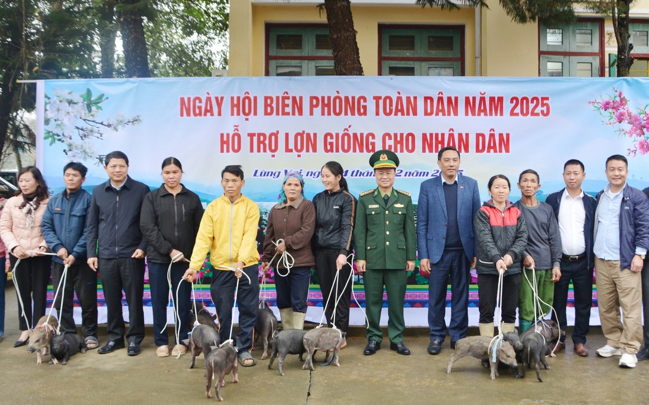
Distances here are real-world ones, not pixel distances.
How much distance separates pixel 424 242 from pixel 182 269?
2154 mm

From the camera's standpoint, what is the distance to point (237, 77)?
214 inches

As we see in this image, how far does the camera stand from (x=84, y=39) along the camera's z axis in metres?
9.88

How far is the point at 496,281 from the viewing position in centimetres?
463

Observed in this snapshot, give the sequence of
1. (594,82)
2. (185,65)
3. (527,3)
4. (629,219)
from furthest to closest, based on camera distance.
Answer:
(185,65) → (527,3) → (594,82) → (629,219)

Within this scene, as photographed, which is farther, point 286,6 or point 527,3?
point 286,6

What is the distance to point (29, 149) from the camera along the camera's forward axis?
11.1 metres

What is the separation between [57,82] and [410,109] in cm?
354

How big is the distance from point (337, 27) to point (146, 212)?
3.02 meters

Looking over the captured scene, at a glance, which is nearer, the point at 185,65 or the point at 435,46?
the point at 435,46

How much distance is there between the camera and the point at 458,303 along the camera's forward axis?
4.98 m

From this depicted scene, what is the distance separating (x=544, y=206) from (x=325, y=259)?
6.42 feet

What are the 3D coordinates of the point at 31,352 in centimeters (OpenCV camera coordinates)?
(-247, 126, 464)

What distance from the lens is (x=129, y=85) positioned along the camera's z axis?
5.53 metres

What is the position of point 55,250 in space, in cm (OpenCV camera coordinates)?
(-242, 43, 497)

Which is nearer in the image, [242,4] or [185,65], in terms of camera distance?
[242,4]

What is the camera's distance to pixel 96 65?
10.9 metres

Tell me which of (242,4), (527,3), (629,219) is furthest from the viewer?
(242,4)

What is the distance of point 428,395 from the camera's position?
388 centimetres

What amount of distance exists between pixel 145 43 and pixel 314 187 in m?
4.99

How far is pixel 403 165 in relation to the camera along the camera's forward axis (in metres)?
5.45

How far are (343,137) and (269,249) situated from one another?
134 centimetres

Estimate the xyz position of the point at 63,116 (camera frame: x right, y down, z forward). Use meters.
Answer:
(-2.61, -0.86, 5.52)
